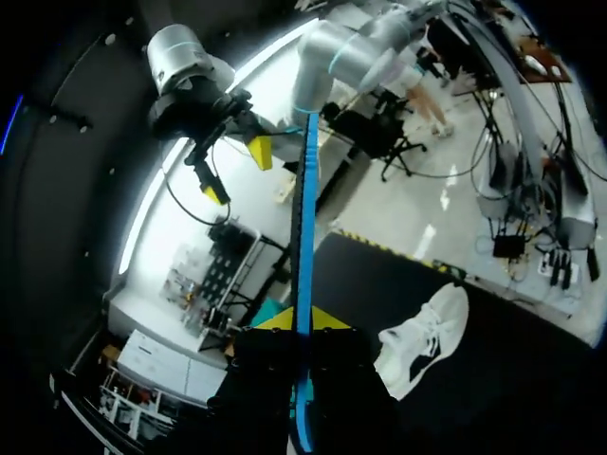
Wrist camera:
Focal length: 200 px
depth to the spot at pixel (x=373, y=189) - 92 in
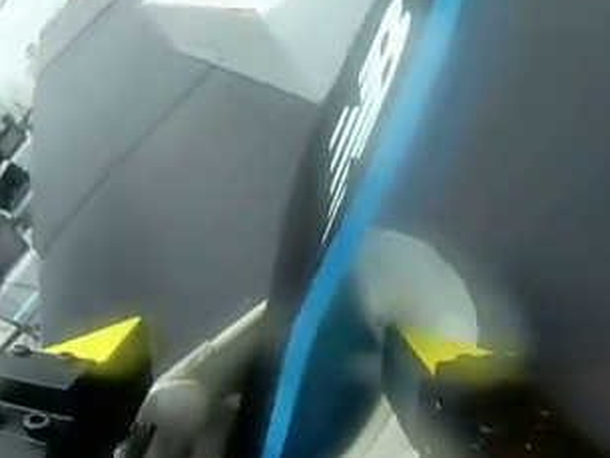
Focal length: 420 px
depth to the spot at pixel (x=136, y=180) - 18 in
